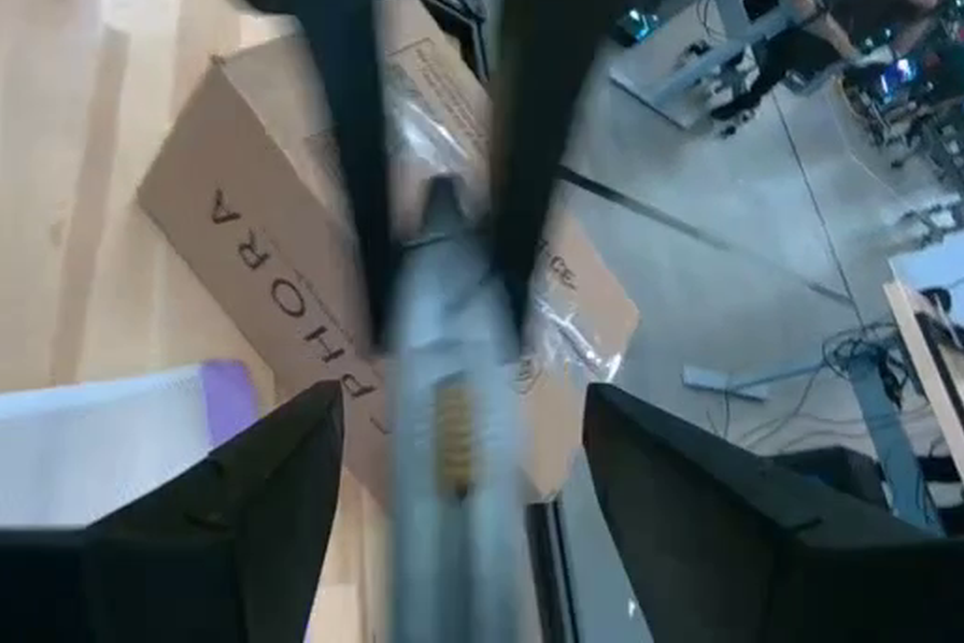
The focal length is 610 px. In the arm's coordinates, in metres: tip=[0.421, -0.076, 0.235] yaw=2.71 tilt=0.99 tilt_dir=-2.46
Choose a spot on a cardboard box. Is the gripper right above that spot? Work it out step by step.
Cardboard box: at (241, 202)
Spot straight below the gripper: (144, 542)
Offset right in the image ≈ -0.003 m
Offset up in the image ≈ 0.150 m
Image right, in the arm's axes = (cos(yaw), sin(yaw)) = (cos(2.71), sin(2.71)) = (-0.908, 0.418)
Image up, in the arm's axes = (-sin(yaw), cos(yaw)) = (-0.418, -0.908)
Move = offset right * image right + offset up * image up = -0.003 * (-0.908, 0.418) + 0.150 * (-0.418, -0.908) = (-0.060, -0.137) m
New position = tip + move = (0.421, -0.076) + (-0.060, -0.137) = (0.361, -0.213) m
Distance to move = sqrt((-0.060)^2 + (-0.137)^2) = 0.150 m
Lined up (within 0.02 m)? 0.150 >= 0.02, so no
